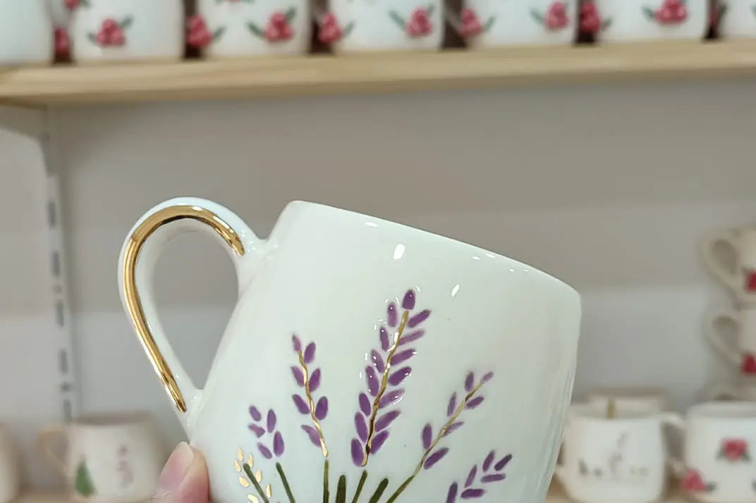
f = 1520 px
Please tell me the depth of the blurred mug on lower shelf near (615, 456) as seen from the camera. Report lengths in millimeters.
Close to 1297 millimeters.
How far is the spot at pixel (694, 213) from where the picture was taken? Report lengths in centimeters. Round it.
146 centimeters or so.
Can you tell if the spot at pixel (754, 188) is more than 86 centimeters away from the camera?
Yes
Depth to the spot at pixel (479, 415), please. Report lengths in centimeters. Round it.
Estimated at 85 centimeters.
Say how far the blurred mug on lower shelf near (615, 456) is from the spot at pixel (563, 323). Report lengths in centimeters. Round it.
That's roughly 45 centimeters.
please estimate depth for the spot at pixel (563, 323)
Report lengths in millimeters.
875 millimeters, roughly.
